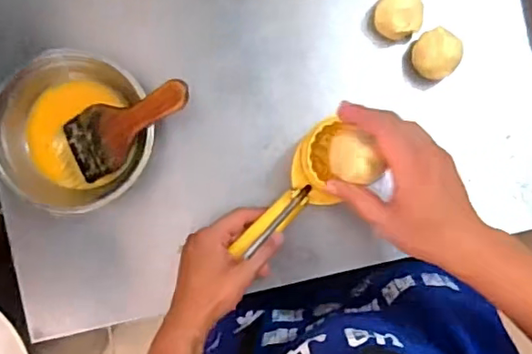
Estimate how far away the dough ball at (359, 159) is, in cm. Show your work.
Edge pixels: (356, 129), (356, 185)
Actual size across the line of sight ~ 4.9 cm
Size in pixels = 185 - 129 = 56 px
Focal length ~ 560 px
Depth = focal length * actual size / size in pixels = 560 * 4.9 / 56 = 49.0 cm
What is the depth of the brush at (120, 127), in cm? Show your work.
Edge pixels: (68, 147), (189, 96)
Actual size across the line of sight ~ 13.7 cm
Size in pixels = sqrt((189 - 68)**2 + (147 - 96)**2) = 131 px
Depth = focal length * actual size / size in pixels = 560 * 13.7 / 131 = 58.6 cm
